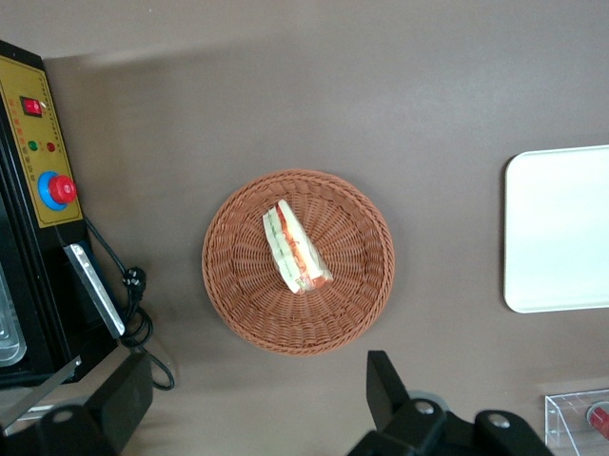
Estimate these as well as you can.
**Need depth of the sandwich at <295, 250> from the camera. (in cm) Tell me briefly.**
The sandwich at <295, 250> sits 51.5 cm from the camera.

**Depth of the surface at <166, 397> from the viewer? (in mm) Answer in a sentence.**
In this image, the depth of the surface at <166, 397> is roughly 672 mm.

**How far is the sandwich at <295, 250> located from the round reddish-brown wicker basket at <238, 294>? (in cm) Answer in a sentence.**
Measured point to point, the sandwich at <295, 250> and the round reddish-brown wicker basket at <238, 294> are 15.7 cm apart.

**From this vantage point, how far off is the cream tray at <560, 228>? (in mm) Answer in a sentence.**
Relative to the camera, the cream tray at <560, 228> sits at a depth of 593 mm.

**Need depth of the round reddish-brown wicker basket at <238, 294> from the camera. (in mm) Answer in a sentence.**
In this image, the depth of the round reddish-brown wicker basket at <238, 294> is roughly 609 mm.

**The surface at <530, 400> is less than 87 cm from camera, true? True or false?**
True.

